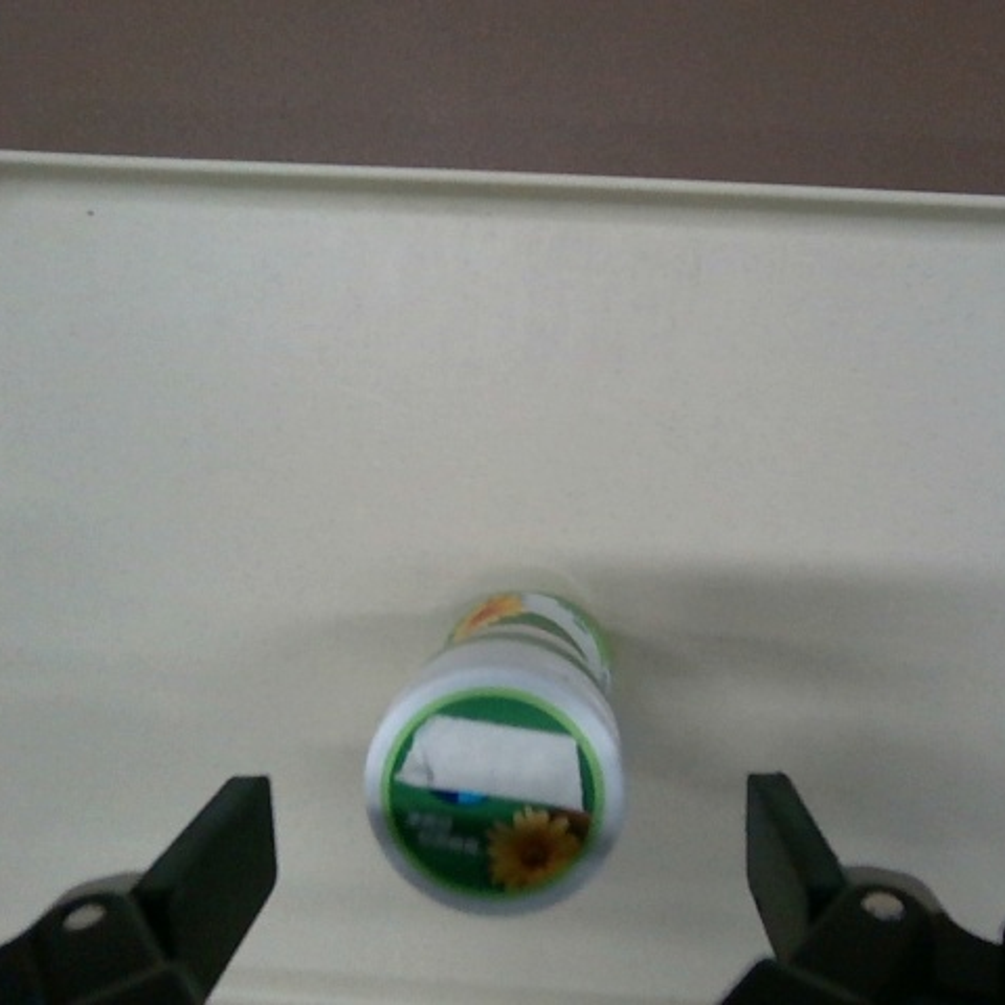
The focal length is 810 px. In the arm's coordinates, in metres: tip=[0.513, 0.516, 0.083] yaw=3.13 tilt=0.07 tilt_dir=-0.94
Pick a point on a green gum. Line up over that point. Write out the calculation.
Green gum: pixel (495, 775)
Spot straight below the gripper: (518, 765)
Gap right in the picture ≈ -0.005 m
Gap up in the picture ≈ -0.002 m
Picture right, in the arm's axes = (cos(yaw), sin(yaw)) = (cos(3.13), sin(3.13)) = (-1.000, 0.012)
Picture up, in the arm's axes = (-sin(yaw), cos(yaw)) = (-0.012, -1.000)
Move = gap right · picture right + gap up · picture up = -0.005 · (-1.000, 0.012) + (-0.002) · (-0.012, -1.000) = (0.005, 0.002) m
Target = tip + move = (0.513, 0.516) + (0.005, 0.002) = (0.518, 0.518) m
Distance to move = √(0.005² + 0.002²) = 0.005 m
Lined up to begin with (within 0.02 m)? 0.005 < 0.02, so yes
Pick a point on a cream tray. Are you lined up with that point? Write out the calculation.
Cream tray: pixel (888, 419)
Spot straight below the gripper: (518, 765)
Gap right in the picture ≈ 0.102 m
Gap up in the picture ≈ 0.069 m
Picture right, in the arm's axes = (cos(yaw), sin(yaw)) = (cos(3.13), sin(3.13)) = (-1.000, 0.012)
Picture up, in the arm's axes = (-sin(yaw), cos(yaw)) = (-0.012, -1.000)
Move = gap right · picture right + gap up · picture up = 0.102 · (-1.000, 0.012) + 0.069 · (-0.012, -1.000) = (-0.103, -0.068) m
Target = tip + move = (0.513, 0.516) + (-0.103, -0.068) = (0.410, 0.448) m
Distance to move = √((-0.103)² + (-0.068)²) = 0.123 m
Lined up (within 0.02 m)? 0.123 ≥ 0.02, so no
